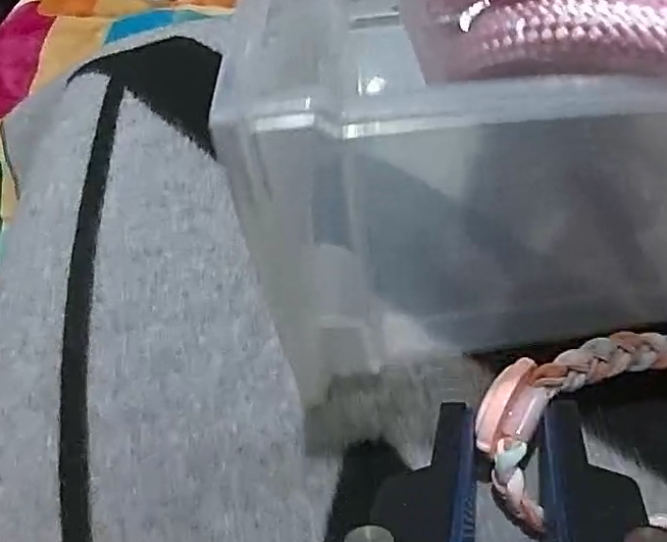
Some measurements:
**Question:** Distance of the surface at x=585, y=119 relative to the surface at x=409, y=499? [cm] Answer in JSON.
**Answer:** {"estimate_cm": 6.1}

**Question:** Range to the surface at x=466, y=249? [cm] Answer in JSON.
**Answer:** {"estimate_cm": 10.3}

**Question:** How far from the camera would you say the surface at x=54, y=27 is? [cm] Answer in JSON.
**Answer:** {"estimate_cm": 46.8}

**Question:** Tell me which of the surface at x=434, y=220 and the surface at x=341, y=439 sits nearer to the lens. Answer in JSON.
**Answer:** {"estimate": "surface at x=434, y=220"}

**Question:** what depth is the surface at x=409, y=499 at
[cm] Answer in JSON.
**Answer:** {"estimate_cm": 8.9}

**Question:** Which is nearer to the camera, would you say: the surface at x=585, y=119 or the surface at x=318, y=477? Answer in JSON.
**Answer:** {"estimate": "surface at x=585, y=119"}

